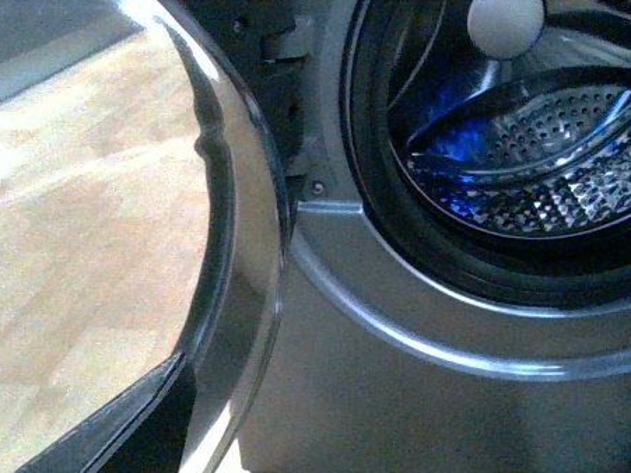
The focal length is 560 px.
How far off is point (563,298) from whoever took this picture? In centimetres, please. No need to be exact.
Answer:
50 cm
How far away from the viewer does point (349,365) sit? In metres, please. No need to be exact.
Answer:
0.55 m
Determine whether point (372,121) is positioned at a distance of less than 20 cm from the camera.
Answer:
No
